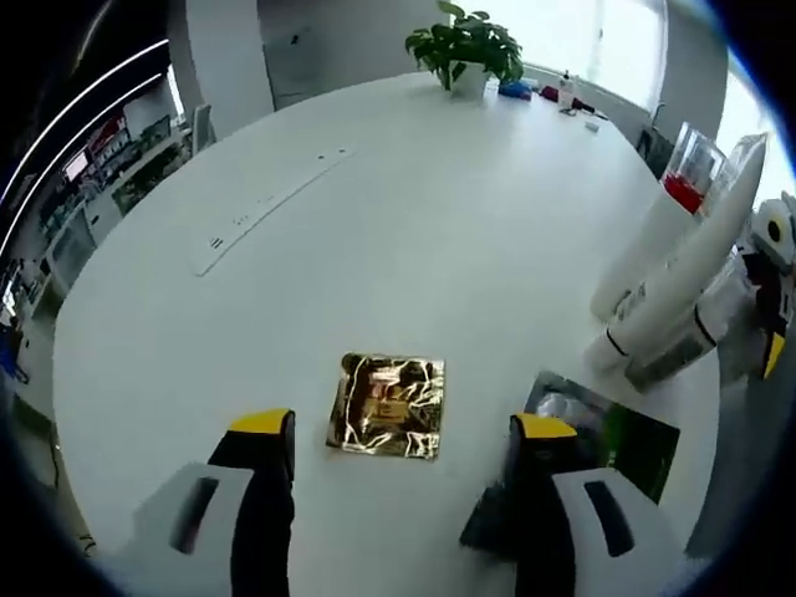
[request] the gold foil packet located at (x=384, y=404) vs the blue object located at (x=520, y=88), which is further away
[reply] It's the blue object.
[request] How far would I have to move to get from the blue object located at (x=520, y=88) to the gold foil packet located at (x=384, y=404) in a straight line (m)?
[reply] The distance is about 1.109 meters.
